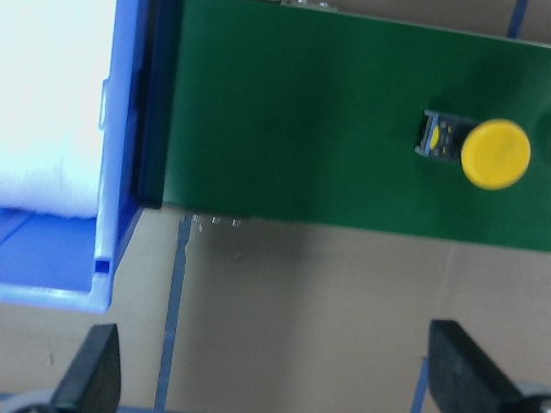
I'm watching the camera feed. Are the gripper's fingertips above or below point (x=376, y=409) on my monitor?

above

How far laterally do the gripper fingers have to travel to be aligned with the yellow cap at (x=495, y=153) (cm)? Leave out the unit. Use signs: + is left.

-14.6

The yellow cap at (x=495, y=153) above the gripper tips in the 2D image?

yes

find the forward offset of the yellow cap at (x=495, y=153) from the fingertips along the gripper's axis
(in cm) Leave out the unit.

15.2

